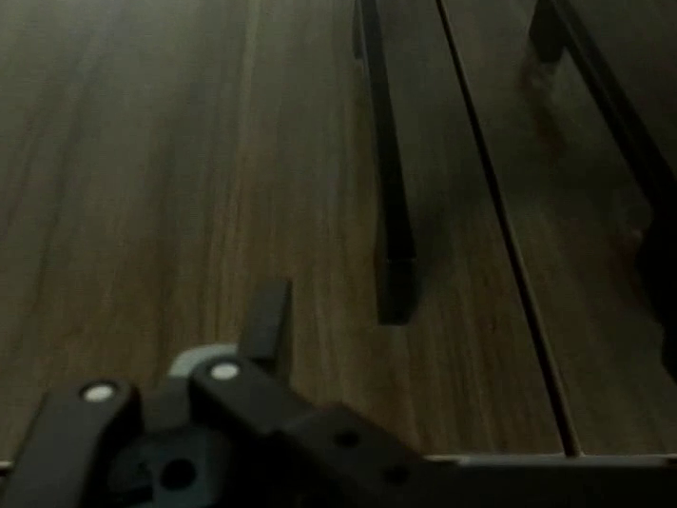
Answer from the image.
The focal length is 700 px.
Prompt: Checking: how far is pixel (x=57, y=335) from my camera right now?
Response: Approx. 24.3 centimeters

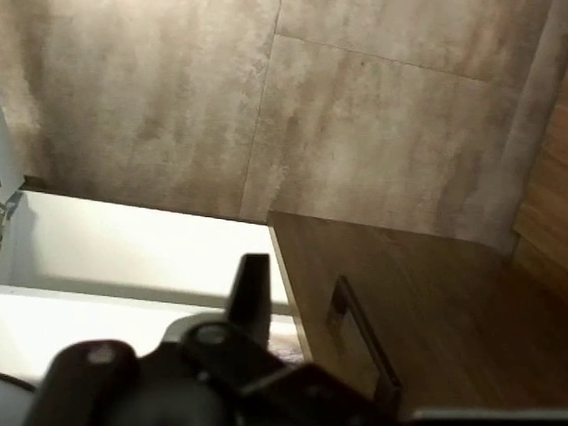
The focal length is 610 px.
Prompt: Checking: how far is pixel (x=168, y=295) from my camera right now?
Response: Approx. 98.4 centimeters

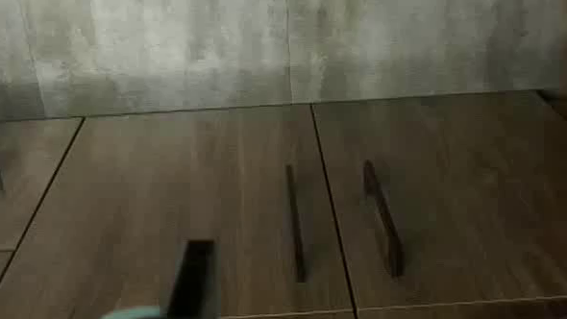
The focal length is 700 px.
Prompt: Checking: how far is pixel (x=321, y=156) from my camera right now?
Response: Approx. 103.1 centimeters

